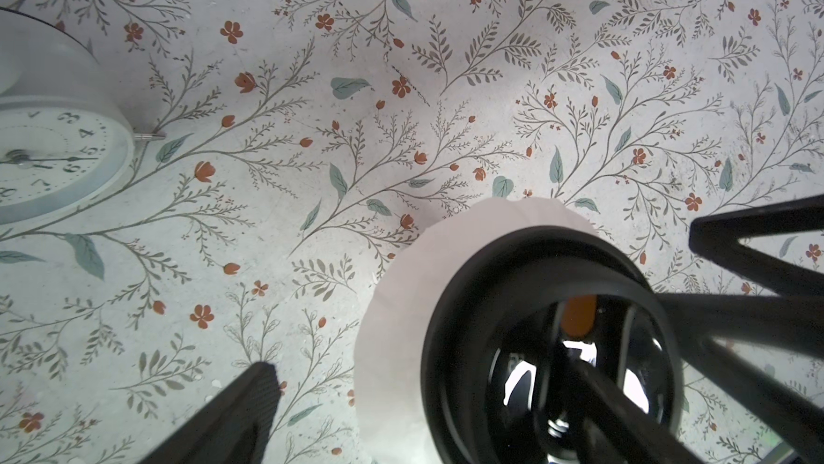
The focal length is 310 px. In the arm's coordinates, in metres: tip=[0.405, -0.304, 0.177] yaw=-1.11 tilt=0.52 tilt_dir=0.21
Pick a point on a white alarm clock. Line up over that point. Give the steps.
White alarm clock: at (67, 136)
Going straight down, the gripper lands at: (399, 272)
Gap right in the picture ≈ -0.193 m
Gap up in the picture ≈ 0.089 m
Picture right, in the arm's axes = (cos(yaw), sin(yaw)) = (cos(-1.11), sin(-1.11)) = (0.445, -0.896)
Picture up, in the arm's axes = (-sin(yaw), cos(yaw)) = (0.896, 0.445)
Move = gap right × picture right + gap up × picture up = -0.193 × (0.445, -0.896) + 0.089 × (0.896, 0.445) = (-0.006, 0.213) m
Target = tip + move = (0.405, -0.304) + (-0.006, 0.213) = (0.399, -0.091) m
Length of the move = √((-0.006)² + 0.213²) = 0.213 m
Lined up to begin with (within 0.02 m)? 0.213 ≥ 0.02, so no
